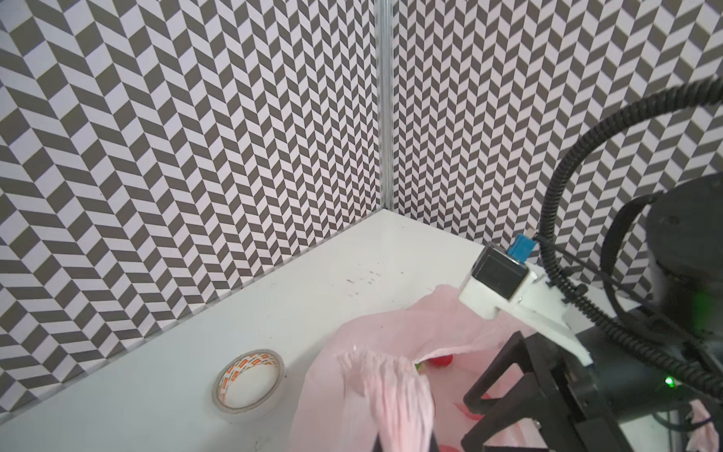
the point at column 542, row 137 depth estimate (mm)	546
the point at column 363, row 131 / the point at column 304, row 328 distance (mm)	502
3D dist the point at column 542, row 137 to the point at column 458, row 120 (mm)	189
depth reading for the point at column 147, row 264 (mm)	481
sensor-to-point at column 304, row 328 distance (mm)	474
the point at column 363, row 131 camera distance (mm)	751
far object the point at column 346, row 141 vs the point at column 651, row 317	point at column 346, row 141
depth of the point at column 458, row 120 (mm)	650
